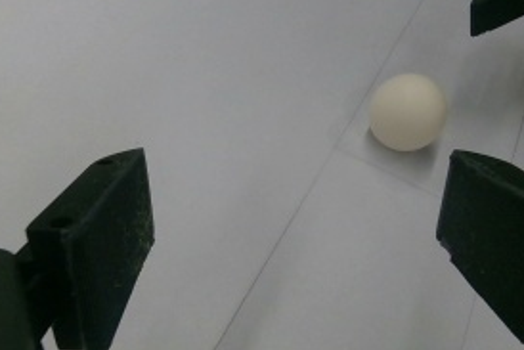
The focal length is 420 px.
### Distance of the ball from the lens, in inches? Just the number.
8.1

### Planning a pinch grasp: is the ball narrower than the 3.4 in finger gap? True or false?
true

